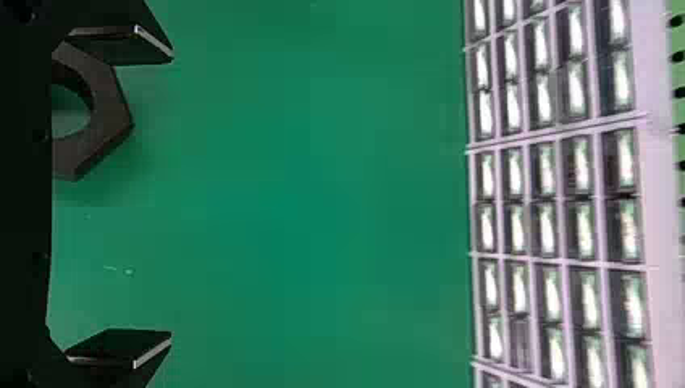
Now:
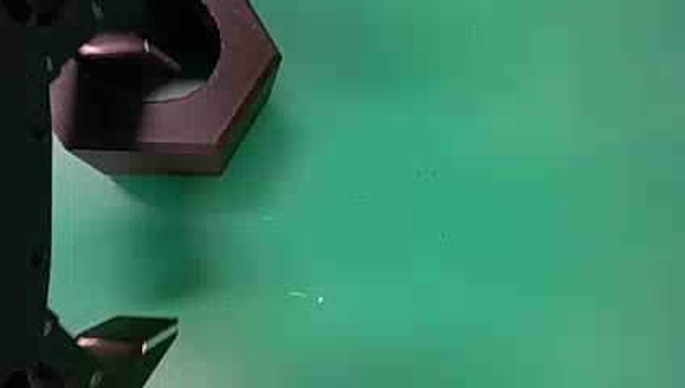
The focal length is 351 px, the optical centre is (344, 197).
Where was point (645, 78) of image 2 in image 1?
[400, 133]
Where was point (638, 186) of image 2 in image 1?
[383, 205]
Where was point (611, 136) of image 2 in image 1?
[369, 170]
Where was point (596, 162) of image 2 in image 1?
[356, 187]
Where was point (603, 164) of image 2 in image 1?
[361, 188]
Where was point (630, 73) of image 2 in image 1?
[390, 128]
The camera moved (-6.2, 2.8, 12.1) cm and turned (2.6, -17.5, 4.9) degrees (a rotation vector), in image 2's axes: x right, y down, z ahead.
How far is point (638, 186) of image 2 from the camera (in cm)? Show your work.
Match in image 1: (383, 205)
Lens distortion: small
Without the rotation = (383, 205) rotated by (-2.6, 17.5, -4.9) degrees = (501, 214)
Shift in x = 501 - 638 = -137 px
Pixels from centre = 501 - 344 = 157 px
Depth = (focal length * move right - pixels from centre * move ahead) / shift = (351 * (-6.2) - 157 * 12.1) / (-137) = (-2176.2 - 1899.7) / (-137) = -4075.9 / (-137) = 29.8 cm
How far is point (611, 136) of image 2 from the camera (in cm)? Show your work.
Match in image 1: (369, 170)
Lens distortion: small
Without the rotation = (369, 170) rotated by (-2.6, 17.5, -4.9) degrees = (480, 178)
Shift in x = 480 - 611 = -131 px
Pixels from centre = 480 - 344 = 136 px
Depth = (focal length * move right - pixels from centre * move ahead) / shift = (351 * (-6.2) - 136 * 12.1) / (-131) = (-2176.2 - 1645.6) / (-131) = -3821.8 / (-131) = 29.2 cm
